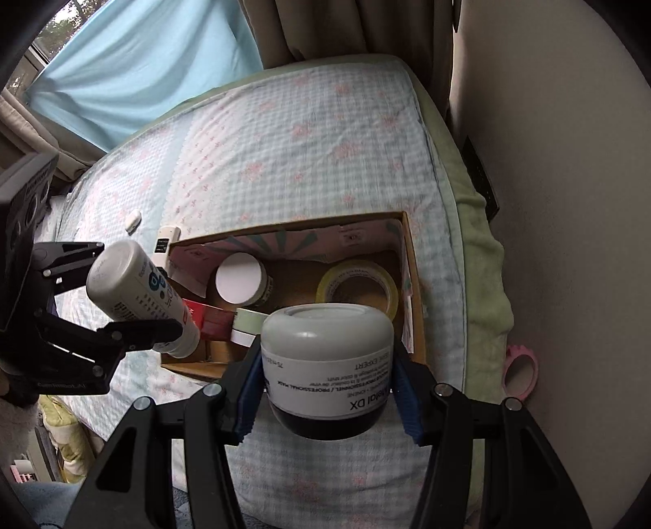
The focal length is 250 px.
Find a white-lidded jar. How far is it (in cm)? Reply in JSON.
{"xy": [240, 278], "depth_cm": 31.0}
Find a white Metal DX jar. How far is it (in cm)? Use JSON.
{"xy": [329, 358], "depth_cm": 7.7}
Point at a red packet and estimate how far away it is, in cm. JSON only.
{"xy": [207, 319], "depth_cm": 26.4}
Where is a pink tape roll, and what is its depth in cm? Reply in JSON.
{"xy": [521, 372], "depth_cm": 33.3}
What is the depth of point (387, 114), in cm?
39.4
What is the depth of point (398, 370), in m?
0.092
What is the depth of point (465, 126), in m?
0.550
